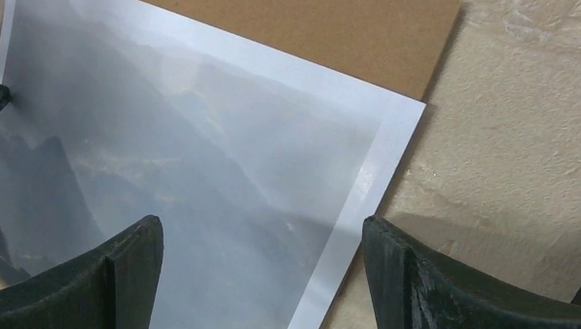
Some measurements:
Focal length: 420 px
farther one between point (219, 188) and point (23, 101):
Point (23, 101).
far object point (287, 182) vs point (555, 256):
Point (287, 182).
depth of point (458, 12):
15 centimeters.
